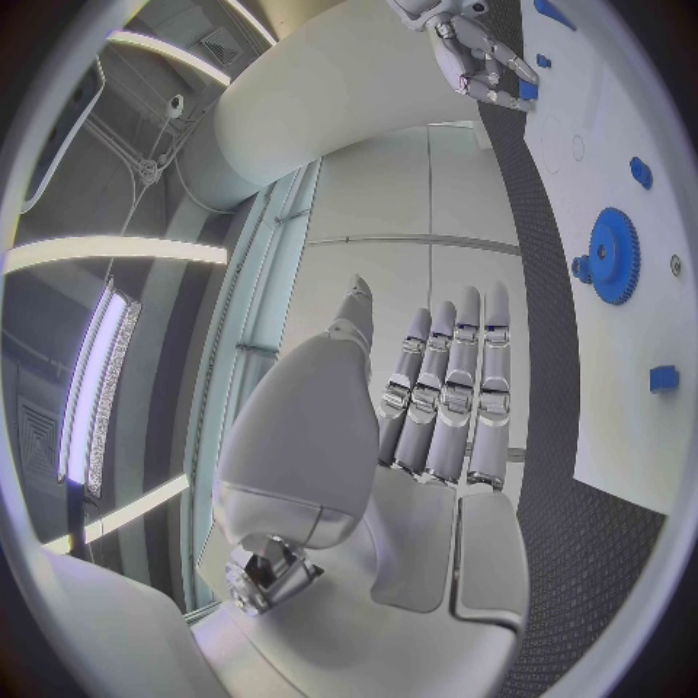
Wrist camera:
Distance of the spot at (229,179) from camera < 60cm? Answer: No.
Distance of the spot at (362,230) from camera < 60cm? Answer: No.
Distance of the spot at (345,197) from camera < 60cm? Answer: No.
